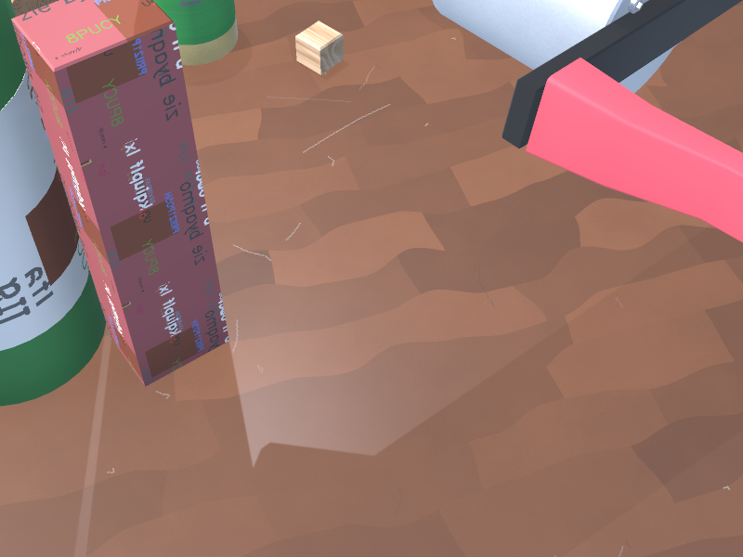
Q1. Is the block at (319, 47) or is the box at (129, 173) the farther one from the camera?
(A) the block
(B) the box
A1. (A)

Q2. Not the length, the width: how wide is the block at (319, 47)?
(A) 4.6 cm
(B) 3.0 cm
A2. (B)

